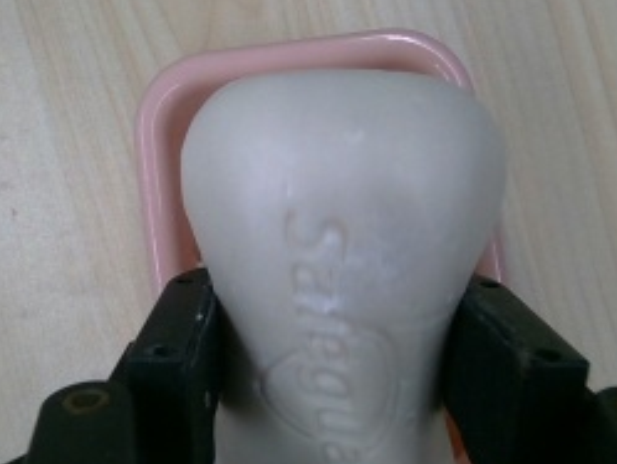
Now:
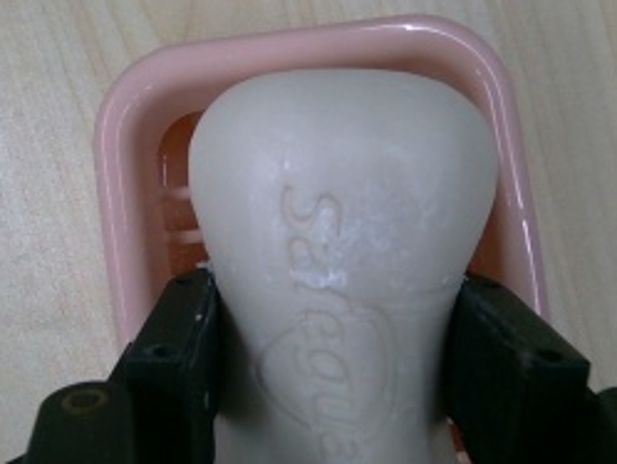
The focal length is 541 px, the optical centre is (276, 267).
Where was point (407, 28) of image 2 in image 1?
[390, 38]
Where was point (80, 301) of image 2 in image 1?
[113, 271]
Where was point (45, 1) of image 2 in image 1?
[87, 20]
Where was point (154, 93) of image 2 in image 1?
[183, 90]
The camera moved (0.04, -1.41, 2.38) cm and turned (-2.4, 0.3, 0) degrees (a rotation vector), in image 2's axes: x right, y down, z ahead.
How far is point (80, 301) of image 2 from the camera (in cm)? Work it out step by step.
Match in image 1: (113, 271)
Lens distortion: small
With the camera's turn undone = (113, 271) rotated by (2.4, -0.3, 0) degrees = (110, 248)
Shift in y = 248 − 301 = -53 px
Pixels from centre = 248 − 267 = -19 px
Depth = (focal length × move down − pixels from centre × move ahead) / shift = (541 × (-1.41) − (-19) × 2.38) / (-53) = (-762.81 − (-45.22)) / (-53) = -717.59 / (-53) = 13.5 cm
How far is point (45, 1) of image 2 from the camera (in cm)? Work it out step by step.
Match in image 1: (87, 20)
Lens distortion: small
With the camera's turn undone = (87, 20) rotated by (2.4, -0.3, 0) degrees = (80, -8)
Shift in x = 80 − 45 = 35 px
Pixels from centre = 80 − 276 = -196 px
Depth = (focal length × move right − pixels from centre × move ahead) / shift = (541 × 0.04 − (-196) × 2.38) / 35 = (21.64 − (-466.48)) / 35 = 488.12 / 35 = 13.9 cm
